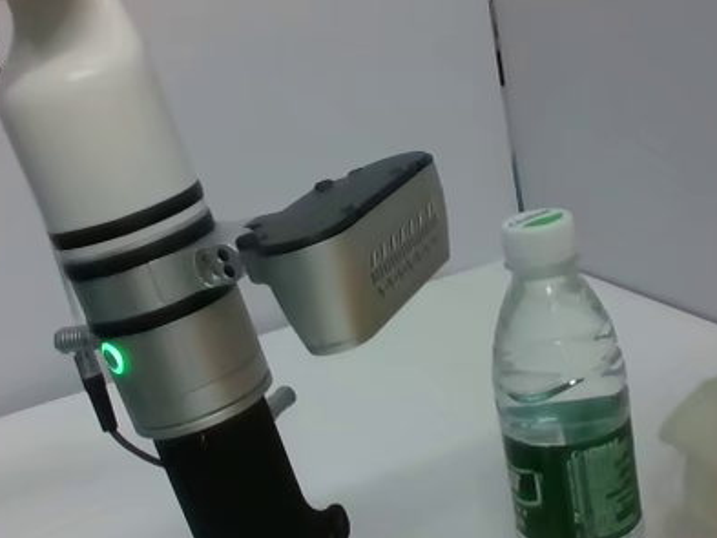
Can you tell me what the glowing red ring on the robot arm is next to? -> The glowing ring on the arm is green, not red, and it is next to a cable connector.
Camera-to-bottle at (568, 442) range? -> 0.478 meters
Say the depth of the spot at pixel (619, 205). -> 0.855 meters
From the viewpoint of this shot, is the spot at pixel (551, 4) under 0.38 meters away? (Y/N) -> N
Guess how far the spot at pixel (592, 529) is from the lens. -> 0.489 meters
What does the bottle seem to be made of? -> Clear plastic
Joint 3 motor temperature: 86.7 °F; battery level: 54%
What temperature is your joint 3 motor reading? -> My joint 3 motor is reading 86.7 °F.
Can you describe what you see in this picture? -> A white, silver and black robot arm with a metallic device mounted on its side is over a white surface, with a bottle standing to the right.
